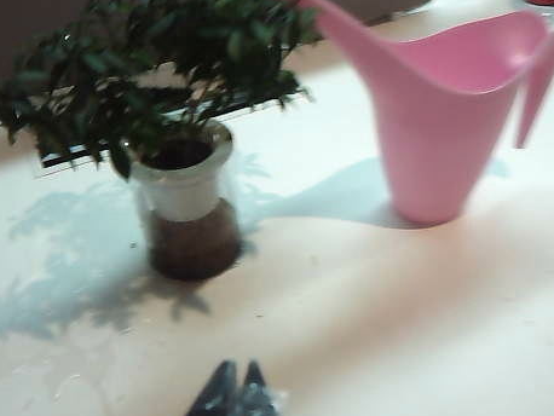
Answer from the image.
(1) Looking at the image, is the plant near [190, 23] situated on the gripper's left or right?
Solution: left
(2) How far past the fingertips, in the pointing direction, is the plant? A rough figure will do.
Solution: 32 centimeters
